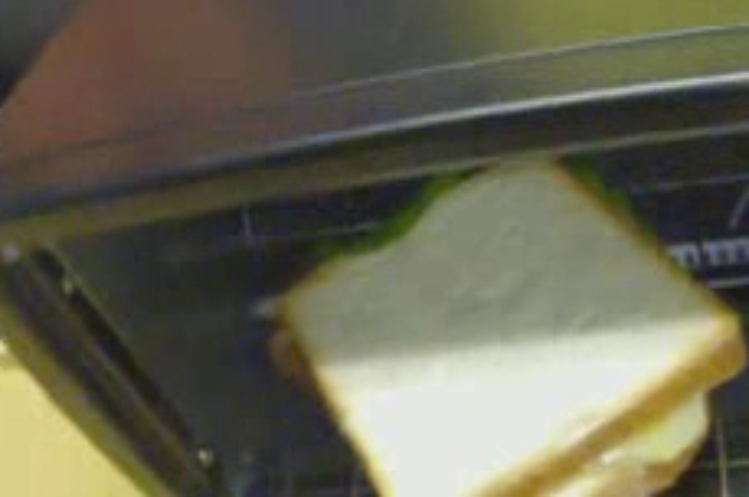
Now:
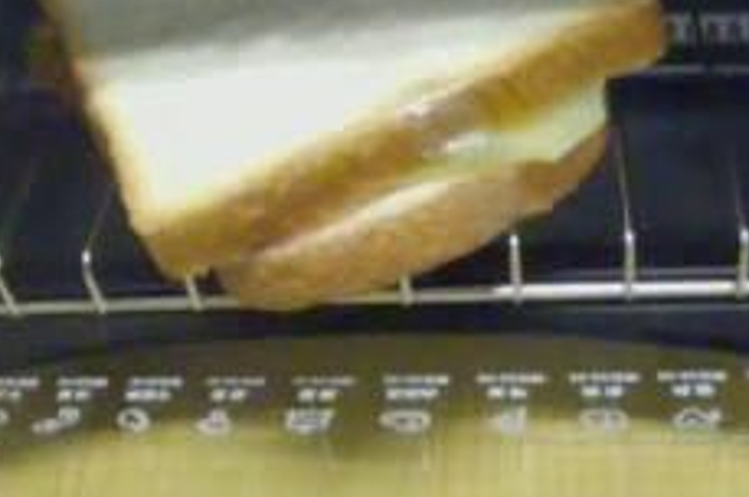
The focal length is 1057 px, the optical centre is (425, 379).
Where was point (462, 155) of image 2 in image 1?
[609, 463]
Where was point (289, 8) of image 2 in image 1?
[477, 337]
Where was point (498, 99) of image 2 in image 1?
[631, 423]
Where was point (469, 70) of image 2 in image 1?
[609, 407]
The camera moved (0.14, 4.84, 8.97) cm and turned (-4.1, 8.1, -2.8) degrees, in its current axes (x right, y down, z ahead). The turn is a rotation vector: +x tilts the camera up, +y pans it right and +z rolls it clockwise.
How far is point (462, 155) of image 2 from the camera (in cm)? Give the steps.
Match in image 1: (609, 463)
Lens distortion: too large to triangulate
Estimated depth ~ 17.6 cm
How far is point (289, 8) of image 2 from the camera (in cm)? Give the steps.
Match in image 1: (477, 337)
Lens distortion: too large to triangulate
Estimated depth ~ 19.0 cm
